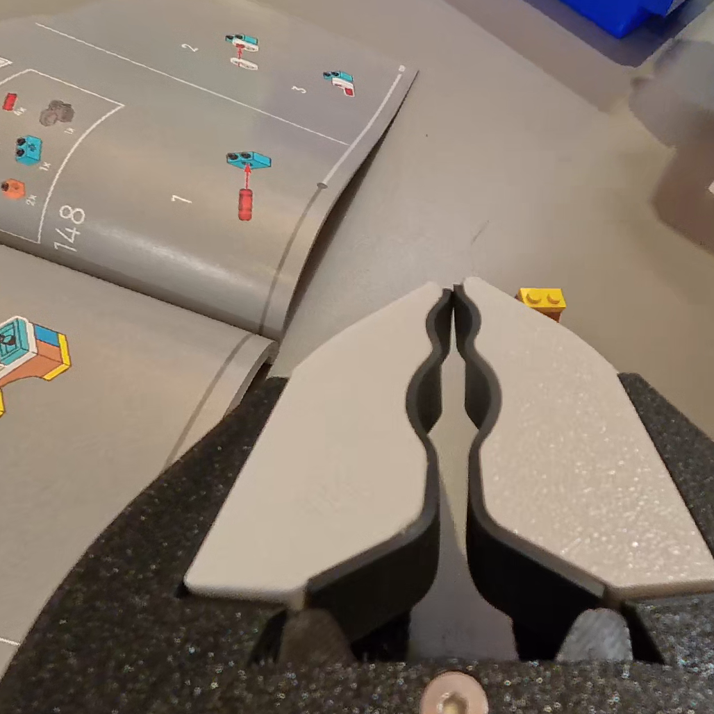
How far off is point [422, 243] from point [223, 503]? (Unit: inches) A rough figure will do. 6 inches
Is point [339, 655] set back farther from the camera than point [379, 77]? Write 1 for yes and 0 for no. 0
How far off is point [379, 77] from point [653, 677]? (Unit: inches) A rough figure will do. 10 inches
Depth-wise, which is further back, point [456, 487] or point [653, 677]? Point [456, 487]
Under 11 inches from the camera, point [422, 243]? Write 1 for yes and 0 for no. 1
farther from camera: point [120, 47] or point [223, 503]? Point [120, 47]
Determine the distance from point [456, 487] to point [339, 655]. (Unit: inches) A rough figure will do. 4 inches
